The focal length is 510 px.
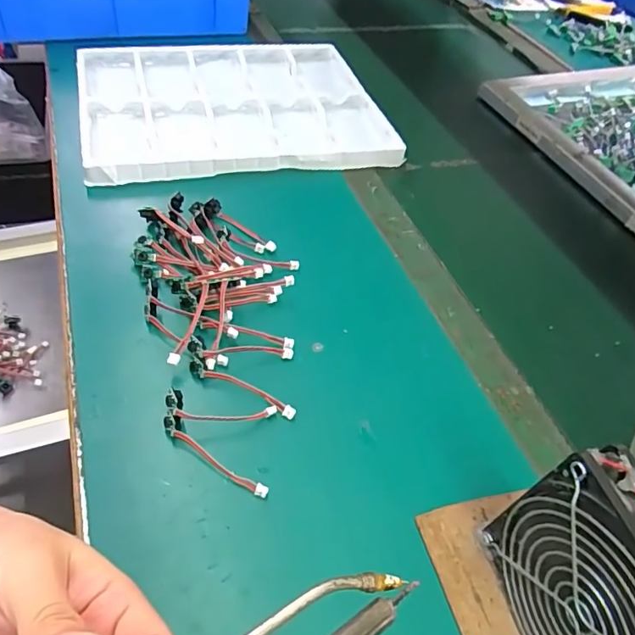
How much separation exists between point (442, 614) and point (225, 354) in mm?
226

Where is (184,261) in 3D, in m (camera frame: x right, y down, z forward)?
(-0.118, -0.049, 0.443)

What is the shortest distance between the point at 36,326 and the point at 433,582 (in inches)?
25.04

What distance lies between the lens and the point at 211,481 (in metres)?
0.328

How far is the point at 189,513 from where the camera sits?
31.2 cm

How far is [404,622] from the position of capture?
0.289 m

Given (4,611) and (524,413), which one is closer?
(4,611)

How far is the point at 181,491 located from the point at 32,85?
1.079 metres

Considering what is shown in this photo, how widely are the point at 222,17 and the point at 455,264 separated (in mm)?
539

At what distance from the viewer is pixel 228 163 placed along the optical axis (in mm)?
545

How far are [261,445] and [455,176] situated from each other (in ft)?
1.375

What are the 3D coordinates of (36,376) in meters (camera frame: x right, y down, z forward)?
(-0.377, 0.080, 0.653)

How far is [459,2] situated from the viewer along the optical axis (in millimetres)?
1069

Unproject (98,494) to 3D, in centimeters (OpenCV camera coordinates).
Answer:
(-13.9, 11.3, 31.1)

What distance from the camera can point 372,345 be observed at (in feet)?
1.410

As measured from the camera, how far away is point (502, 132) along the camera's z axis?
0.753m

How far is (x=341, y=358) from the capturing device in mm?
415

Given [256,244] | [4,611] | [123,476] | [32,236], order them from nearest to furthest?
[4,611], [123,476], [256,244], [32,236]

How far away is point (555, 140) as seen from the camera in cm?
68.5

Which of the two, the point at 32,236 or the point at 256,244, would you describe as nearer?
the point at 256,244

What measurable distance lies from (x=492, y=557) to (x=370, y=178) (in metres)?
0.417

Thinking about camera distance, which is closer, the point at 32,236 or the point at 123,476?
the point at 123,476

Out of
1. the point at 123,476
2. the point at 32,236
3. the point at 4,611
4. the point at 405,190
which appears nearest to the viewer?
the point at 4,611
